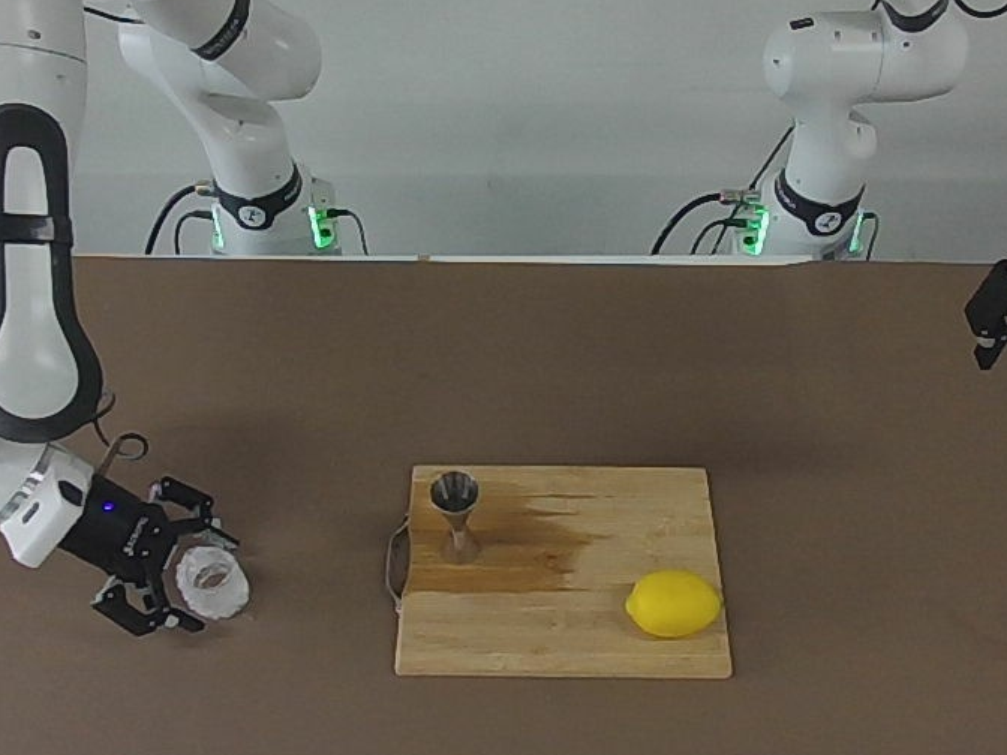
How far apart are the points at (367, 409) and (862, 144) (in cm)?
73.6
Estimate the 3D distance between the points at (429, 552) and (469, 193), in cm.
116.7
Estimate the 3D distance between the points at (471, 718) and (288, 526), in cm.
29.4
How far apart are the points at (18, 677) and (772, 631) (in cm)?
75.1
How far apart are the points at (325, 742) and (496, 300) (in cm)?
59.7
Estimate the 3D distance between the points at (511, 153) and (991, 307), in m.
1.311
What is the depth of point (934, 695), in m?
0.898
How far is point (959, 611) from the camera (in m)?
0.949
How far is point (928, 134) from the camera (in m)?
1.848
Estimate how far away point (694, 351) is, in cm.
116.4
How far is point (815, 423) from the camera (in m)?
1.097
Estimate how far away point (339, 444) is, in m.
1.071
